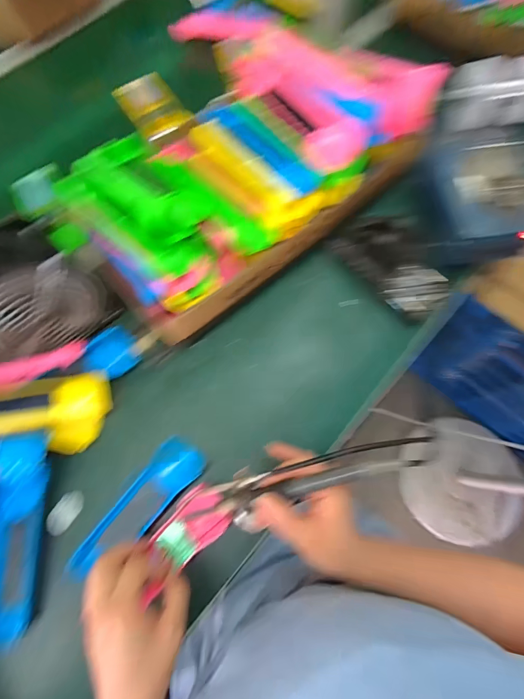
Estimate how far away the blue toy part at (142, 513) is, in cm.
34.4
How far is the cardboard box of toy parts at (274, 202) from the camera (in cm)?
38.4
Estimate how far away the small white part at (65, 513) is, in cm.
35.6
